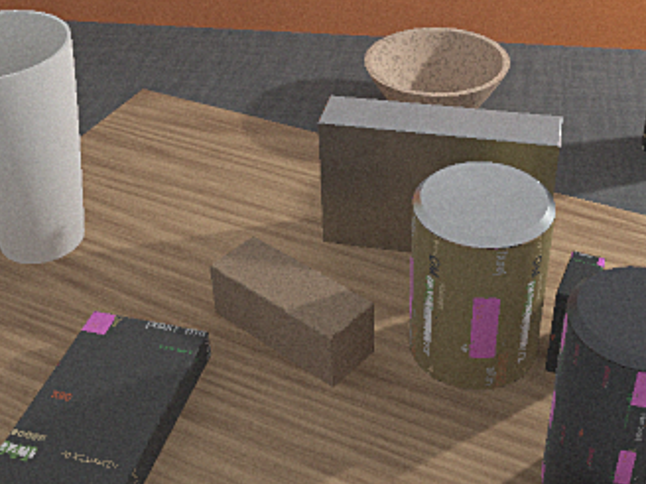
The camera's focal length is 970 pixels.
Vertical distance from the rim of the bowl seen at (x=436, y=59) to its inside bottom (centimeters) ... 4.1 cm
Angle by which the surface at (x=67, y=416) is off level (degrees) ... 0°
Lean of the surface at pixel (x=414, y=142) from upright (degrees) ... 1°
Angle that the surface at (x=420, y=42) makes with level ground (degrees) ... 61°
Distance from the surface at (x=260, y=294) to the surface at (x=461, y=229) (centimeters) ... 13.3 cm
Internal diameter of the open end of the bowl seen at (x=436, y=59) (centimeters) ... 10.4 cm
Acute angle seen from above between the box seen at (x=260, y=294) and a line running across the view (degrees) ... 42°
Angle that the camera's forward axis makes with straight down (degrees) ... 51°
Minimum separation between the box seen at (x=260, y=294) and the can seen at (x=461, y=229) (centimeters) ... 2.0 cm
